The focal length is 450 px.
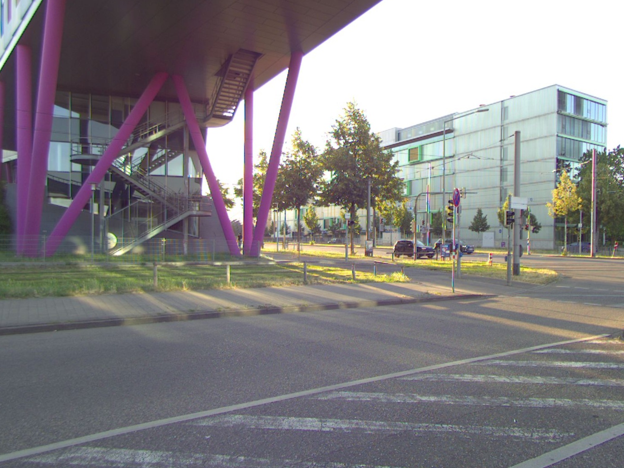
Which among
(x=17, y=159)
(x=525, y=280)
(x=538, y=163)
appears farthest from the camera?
(x=538, y=163)

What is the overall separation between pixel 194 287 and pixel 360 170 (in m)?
30.4

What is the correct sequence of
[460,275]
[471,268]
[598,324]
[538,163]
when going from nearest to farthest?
[598,324] → [460,275] → [471,268] → [538,163]

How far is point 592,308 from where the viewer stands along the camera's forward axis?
33.9ft

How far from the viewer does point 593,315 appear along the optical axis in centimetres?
932

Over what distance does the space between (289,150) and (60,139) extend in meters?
22.3

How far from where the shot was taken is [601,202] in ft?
188

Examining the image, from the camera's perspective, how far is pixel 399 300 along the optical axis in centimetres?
1198

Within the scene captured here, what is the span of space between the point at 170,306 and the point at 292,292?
11.6 feet

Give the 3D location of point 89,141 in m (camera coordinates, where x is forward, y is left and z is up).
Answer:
(34.45, 16.84, 6.69)

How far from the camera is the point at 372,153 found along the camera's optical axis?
1505 inches

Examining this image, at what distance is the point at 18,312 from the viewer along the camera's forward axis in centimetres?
870

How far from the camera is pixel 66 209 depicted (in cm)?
2738

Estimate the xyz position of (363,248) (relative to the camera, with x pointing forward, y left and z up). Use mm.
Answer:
(37000, -4341, -1219)

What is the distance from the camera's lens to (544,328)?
26.0 feet

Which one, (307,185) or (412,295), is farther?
(307,185)

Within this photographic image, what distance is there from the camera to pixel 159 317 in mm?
8922

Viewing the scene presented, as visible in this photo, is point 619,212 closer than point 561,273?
No

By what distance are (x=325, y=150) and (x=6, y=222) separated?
24.8 meters

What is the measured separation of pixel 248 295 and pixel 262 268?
9.30 meters

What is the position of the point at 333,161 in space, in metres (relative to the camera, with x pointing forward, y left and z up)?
(37.72, -1.84, 5.85)

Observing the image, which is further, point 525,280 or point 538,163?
point 538,163

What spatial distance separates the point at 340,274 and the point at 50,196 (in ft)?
87.1
